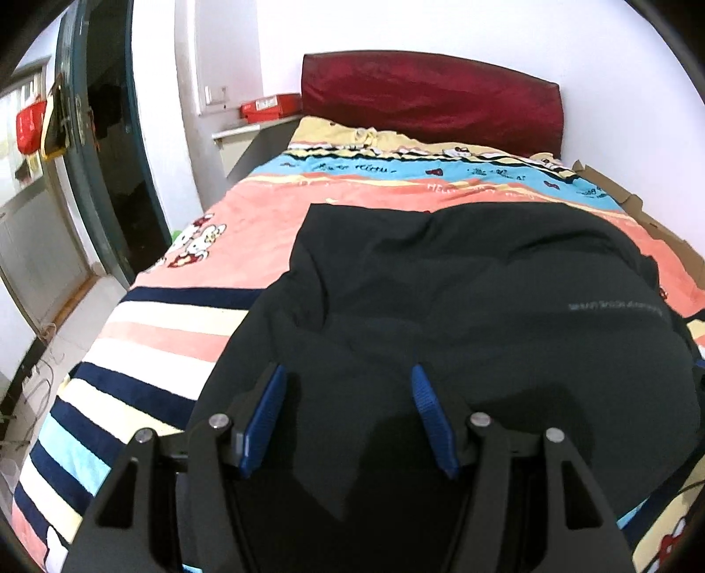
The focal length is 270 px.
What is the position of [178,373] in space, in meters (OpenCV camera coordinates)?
(-0.180, 0.082, 0.236)

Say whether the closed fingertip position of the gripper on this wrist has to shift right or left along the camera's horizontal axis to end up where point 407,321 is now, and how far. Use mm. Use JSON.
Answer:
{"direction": "right", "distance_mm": 36}

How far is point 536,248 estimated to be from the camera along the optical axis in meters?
0.172

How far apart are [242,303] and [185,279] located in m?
0.146

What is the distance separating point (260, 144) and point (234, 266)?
3.086 feet

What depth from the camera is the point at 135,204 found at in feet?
4.479

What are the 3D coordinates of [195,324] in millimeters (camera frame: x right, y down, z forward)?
(-185, 34, 290)

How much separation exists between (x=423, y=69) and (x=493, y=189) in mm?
833

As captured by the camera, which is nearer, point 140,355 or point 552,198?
point 140,355

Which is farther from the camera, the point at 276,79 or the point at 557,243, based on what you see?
the point at 276,79

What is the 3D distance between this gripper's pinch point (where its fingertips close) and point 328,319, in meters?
0.045

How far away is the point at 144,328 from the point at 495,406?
0.392m

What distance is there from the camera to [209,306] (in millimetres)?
312

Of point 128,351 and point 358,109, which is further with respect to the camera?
point 358,109

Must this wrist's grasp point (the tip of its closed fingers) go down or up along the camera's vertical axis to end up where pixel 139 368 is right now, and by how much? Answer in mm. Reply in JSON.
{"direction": "down", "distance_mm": 50}

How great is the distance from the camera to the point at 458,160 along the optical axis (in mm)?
900

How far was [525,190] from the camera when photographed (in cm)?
69.1

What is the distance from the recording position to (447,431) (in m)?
0.071

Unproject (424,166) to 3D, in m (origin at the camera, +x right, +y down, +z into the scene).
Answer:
(0.265, -0.451, 0.835)

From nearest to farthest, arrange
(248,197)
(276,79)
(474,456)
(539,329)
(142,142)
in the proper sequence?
(474,456) → (539,329) → (248,197) → (142,142) → (276,79)

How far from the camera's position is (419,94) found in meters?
1.009

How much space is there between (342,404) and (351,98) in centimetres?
139.6

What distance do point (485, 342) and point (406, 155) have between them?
3.276ft

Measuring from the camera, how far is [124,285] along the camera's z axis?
3.773 ft

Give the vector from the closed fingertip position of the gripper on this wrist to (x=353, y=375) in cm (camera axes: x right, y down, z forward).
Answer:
(0.3, 0.5, 0.2)

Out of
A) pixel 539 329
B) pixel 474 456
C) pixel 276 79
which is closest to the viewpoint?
pixel 474 456

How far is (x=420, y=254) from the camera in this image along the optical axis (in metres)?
0.191
